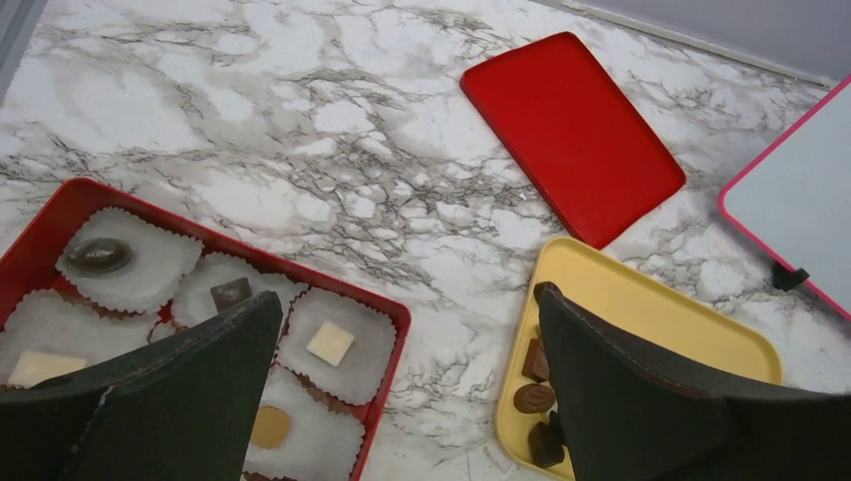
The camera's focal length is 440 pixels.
[request] When the red lid is dragged toward the photo's centre, which side of it leads, right or left? Format: JSON
[reply] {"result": "left"}
[request] Which side edge of the frame is the red lid closest to: left or right? Format: JSON
[reply] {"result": "right"}
[request] Fill the blank with left or right so the sentence is correct for the camera view: 'The gripper is not to the ___ of the white square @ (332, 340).'
Format: JSON
[reply] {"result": "left"}
[request] From which side should air be blown at the red box @ (83, 195) to move it toward the photo's middle, left or right? Format: JSON
[reply] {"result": "left"}
[request] If the gripper moved left, as seen from its wrist camera, would that carry it toward the white square? Format: JSON
[reply] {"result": "yes"}
[request] Does the left half of the photo contain less or more of the red box @ (83, 195) than the right half? Format: JSON
[reply] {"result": "more"}
